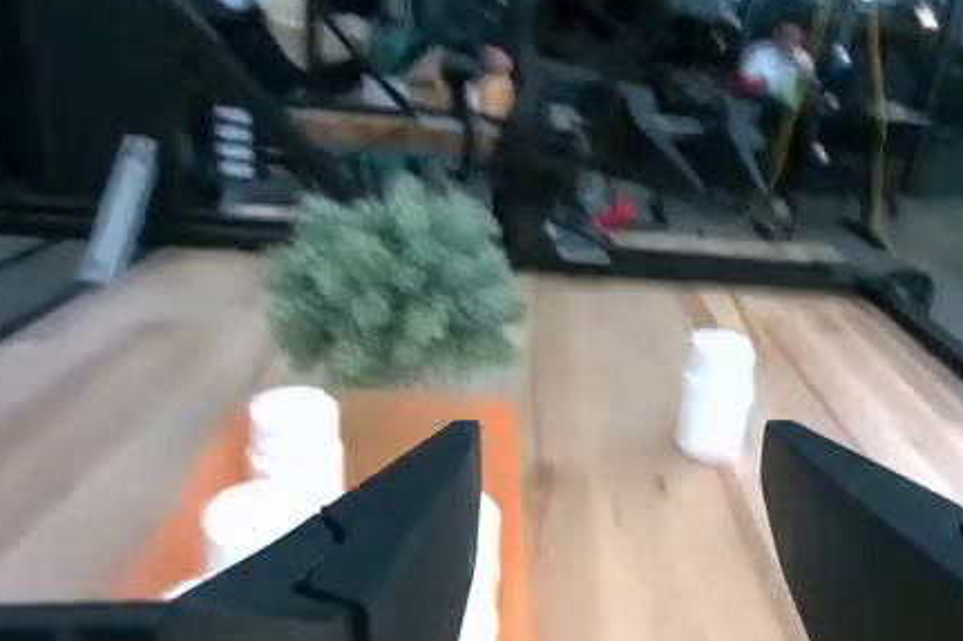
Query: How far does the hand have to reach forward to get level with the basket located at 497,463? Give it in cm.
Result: 19.2 centimeters
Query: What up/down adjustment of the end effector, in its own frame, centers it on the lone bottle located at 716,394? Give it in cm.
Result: Down 12.8 centimeters
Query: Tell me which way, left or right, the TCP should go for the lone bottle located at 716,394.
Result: Right
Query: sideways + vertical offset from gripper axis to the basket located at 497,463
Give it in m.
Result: Left 0.043 meters, down 0.113 meters
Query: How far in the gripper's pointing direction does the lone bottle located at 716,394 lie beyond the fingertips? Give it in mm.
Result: 298 millimeters
